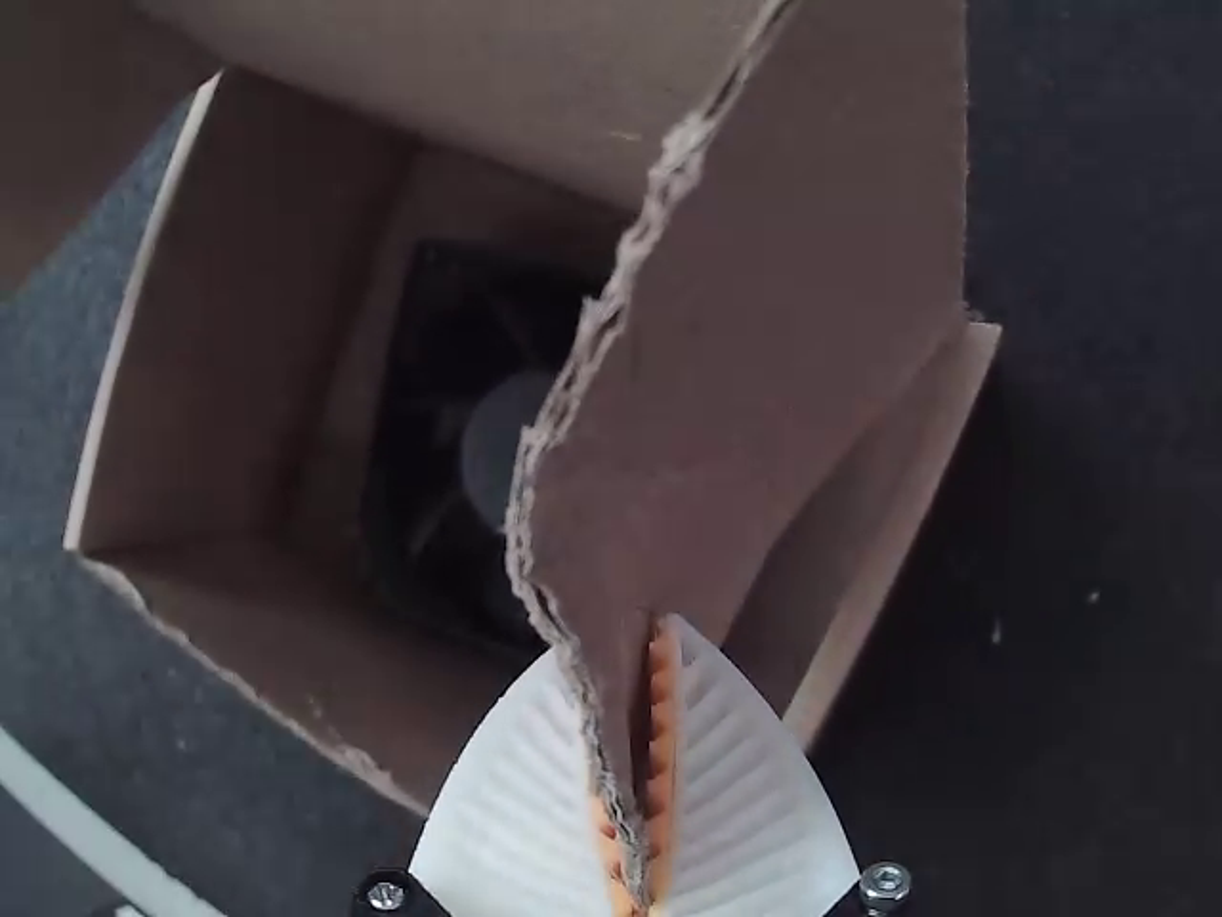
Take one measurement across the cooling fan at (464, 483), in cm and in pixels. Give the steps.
True size: about 9.7 cm
Edges: (442, 632), (501, 250)
Size in pixels = sqrt((501 - 442)^2 + (632 - 250)^2) = 387 px
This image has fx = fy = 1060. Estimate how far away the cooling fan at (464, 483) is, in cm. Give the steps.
Distance = focal length * true size / size in pixels = 1060 * 9.7 / 387 = 26.6 cm
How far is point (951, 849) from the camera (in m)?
0.245
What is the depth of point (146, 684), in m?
0.339
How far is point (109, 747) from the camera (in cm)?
35.0
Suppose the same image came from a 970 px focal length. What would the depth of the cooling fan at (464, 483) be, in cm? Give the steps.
Distance = focal length * true size / size in pixels = 970 * 9.7 / 387 = 24.3 cm
